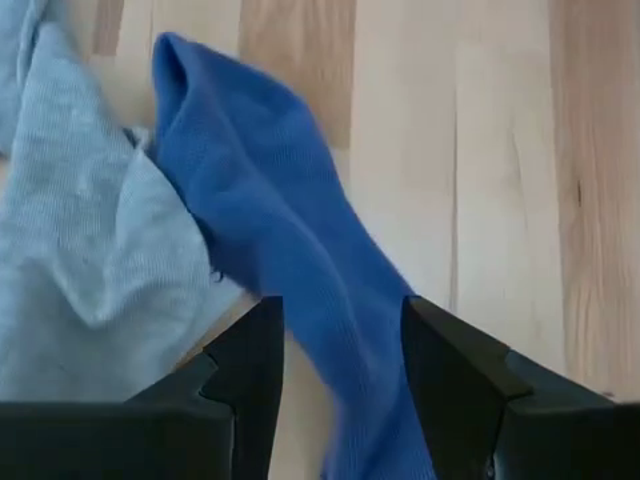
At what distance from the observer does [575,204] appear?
18.1 cm

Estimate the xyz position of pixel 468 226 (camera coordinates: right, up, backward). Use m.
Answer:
(0.057, 0.005, -0.170)

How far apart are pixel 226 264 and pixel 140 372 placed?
0.04 m

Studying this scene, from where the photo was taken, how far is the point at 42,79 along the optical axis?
13.2cm

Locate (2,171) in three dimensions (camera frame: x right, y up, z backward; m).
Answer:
(-0.109, 0.024, -0.142)

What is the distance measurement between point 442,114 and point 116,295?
0.14 metres

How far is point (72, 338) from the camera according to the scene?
12.0 centimetres

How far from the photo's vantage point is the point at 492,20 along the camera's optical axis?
19.1 cm

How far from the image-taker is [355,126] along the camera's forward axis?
0.17m

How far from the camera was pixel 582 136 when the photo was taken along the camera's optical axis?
18.8 centimetres

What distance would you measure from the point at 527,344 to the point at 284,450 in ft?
0.32

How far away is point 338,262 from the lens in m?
0.15

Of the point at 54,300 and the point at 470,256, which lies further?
the point at 470,256

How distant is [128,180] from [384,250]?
0.09 metres

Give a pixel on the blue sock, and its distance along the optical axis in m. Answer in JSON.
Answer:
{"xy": [266, 228], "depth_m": 0.130}

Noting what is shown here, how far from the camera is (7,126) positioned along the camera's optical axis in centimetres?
13.3

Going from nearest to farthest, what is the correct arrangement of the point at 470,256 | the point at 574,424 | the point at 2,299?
the point at 574,424, the point at 2,299, the point at 470,256

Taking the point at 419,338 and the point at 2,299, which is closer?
the point at 419,338
